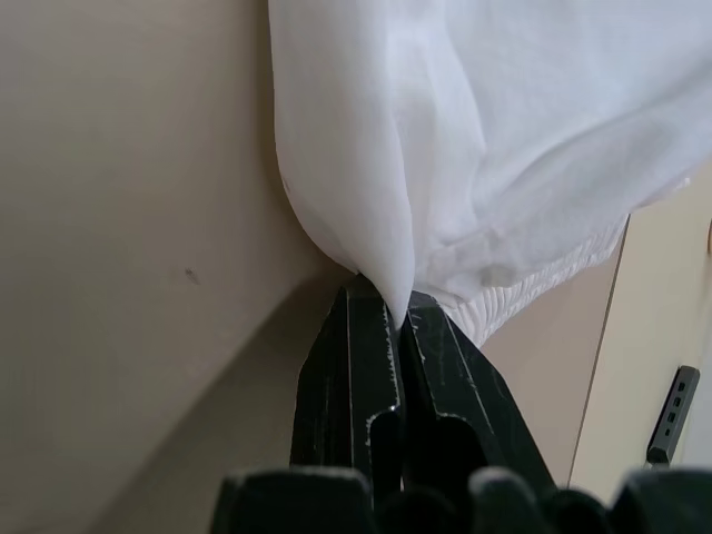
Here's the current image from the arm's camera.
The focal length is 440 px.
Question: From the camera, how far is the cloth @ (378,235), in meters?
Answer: The depth is 0.070 m.

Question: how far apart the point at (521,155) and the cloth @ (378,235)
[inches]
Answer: 1.8 in or so.

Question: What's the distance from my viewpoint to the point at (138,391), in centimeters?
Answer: 7.2 cm.

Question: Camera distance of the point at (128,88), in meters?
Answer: 0.064 m from the camera.

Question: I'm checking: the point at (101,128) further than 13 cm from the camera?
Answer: no

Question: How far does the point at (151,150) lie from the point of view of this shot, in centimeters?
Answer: Roughly 6.7 cm from the viewpoint.

